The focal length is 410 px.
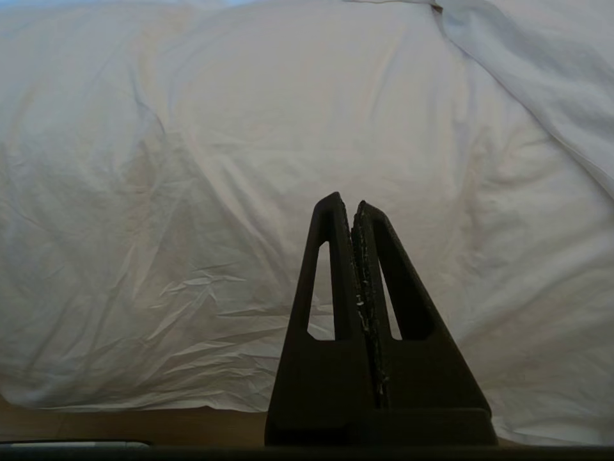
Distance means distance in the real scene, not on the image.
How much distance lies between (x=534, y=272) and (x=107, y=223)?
0.406 metres

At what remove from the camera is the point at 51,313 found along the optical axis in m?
0.458

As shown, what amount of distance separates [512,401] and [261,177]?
1.262ft

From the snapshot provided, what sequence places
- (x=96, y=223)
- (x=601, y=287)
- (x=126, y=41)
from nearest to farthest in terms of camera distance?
1. (x=601, y=287)
2. (x=96, y=223)
3. (x=126, y=41)

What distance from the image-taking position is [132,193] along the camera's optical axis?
1.332ft

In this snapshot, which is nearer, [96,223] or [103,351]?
[96,223]

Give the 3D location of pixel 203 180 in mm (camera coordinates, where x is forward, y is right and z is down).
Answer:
(387, -96, -47)

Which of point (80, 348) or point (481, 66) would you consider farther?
point (80, 348)

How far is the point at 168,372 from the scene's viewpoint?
495 mm

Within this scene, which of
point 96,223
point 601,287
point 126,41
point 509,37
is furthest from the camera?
point 126,41

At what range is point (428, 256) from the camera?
0.363 meters

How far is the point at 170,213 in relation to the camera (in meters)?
0.406

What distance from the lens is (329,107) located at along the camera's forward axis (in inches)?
15.56

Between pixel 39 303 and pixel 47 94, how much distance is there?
0.223 meters

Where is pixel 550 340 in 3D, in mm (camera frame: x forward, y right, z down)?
(388, 236, 107)

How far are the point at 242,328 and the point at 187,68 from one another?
0.282 m

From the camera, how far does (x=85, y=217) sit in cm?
41.8

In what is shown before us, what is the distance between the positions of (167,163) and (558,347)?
0.419 meters

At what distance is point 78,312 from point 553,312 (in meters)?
0.480

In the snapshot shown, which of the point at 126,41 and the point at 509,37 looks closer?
the point at 509,37

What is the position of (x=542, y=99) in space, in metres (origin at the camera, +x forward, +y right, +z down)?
(0.351, 0.205, -0.114)

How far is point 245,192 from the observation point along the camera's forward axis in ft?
1.253

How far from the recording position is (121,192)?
407mm
